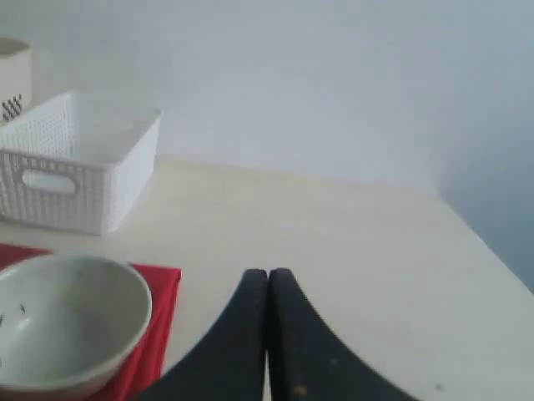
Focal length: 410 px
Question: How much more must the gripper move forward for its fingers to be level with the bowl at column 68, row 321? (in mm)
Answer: around 182 millimeters

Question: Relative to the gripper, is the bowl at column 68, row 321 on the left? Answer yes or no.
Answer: yes

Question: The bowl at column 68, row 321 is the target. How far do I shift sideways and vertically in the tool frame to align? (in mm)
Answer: left by 161 millimeters, then down by 154 millimeters

